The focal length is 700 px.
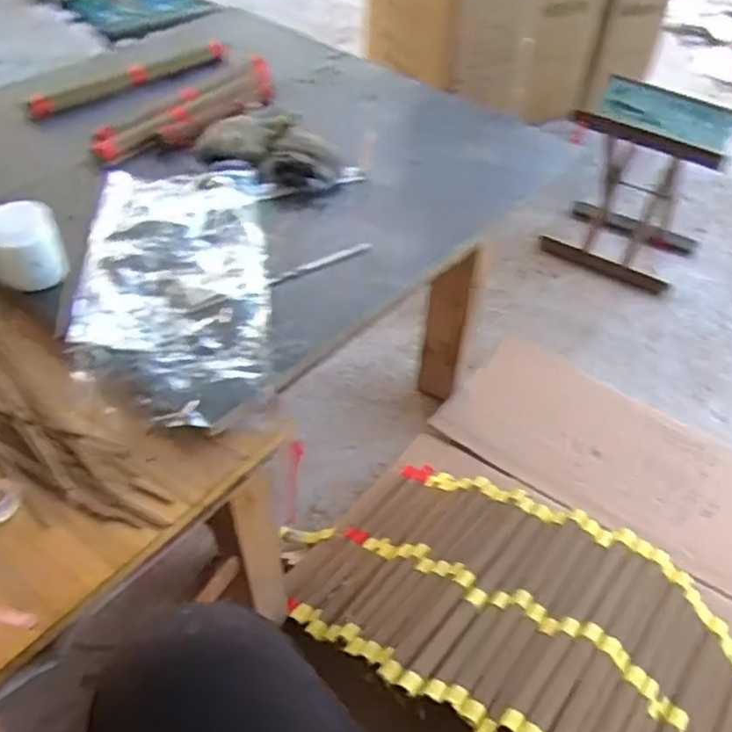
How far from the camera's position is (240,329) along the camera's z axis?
670mm

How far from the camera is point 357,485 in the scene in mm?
1094

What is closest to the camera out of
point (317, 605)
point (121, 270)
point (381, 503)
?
point (121, 270)

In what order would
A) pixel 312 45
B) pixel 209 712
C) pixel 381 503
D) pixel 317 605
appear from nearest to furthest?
pixel 209 712 → pixel 317 605 → pixel 381 503 → pixel 312 45

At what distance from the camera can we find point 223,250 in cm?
76.3

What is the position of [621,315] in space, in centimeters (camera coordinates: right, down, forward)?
(52.6, -9.9, 144.6)

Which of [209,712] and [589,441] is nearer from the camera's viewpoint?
[209,712]

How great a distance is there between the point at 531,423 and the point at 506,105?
988 millimetres

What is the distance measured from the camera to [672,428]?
1.172m

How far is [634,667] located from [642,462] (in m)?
0.485

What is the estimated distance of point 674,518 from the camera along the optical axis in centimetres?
104.6

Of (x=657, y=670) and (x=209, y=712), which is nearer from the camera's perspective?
(x=209, y=712)

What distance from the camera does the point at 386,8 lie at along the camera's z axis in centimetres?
188.7

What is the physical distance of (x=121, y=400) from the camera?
2.014 ft

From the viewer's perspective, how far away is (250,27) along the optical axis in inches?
47.04

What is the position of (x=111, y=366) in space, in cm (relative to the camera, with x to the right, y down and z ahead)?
(-21.9, 0.4, 62.3)

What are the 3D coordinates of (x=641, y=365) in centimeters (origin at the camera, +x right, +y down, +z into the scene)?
(52.9, 0.2, 134.0)

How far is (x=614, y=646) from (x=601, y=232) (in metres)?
1.073

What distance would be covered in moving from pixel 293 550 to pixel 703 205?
130.9 centimetres

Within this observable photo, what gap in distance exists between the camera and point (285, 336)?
2.199 ft

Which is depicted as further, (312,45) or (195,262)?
(312,45)

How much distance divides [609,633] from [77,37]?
170.9 cm

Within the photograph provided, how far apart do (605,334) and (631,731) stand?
2.807 feet
